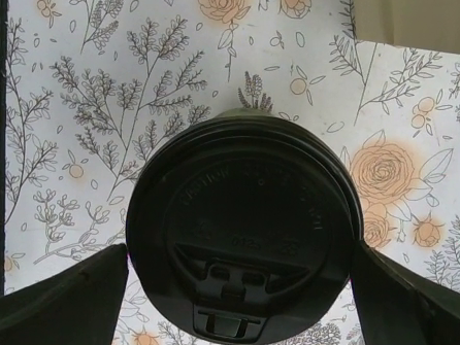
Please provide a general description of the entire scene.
A cup with a black plastic lid is seen from above, standing on a light surface decorated with a floral print. Dark gripper fingers reach in from the lower left and lower right, on either side of the cup. Part of a plain tan object is visible in the upper right corner.
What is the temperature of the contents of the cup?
The temperature of the contents cannot be determined from the photo.
Does the black lid seen at (241, 227) measure less than 100 millimetres from side to side?
Yep
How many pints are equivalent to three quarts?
Six pints
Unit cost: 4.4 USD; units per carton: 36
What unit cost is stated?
The stated unit cost is 4.4 USD.
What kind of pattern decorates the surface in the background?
Line-drawn flowers and leafy branches
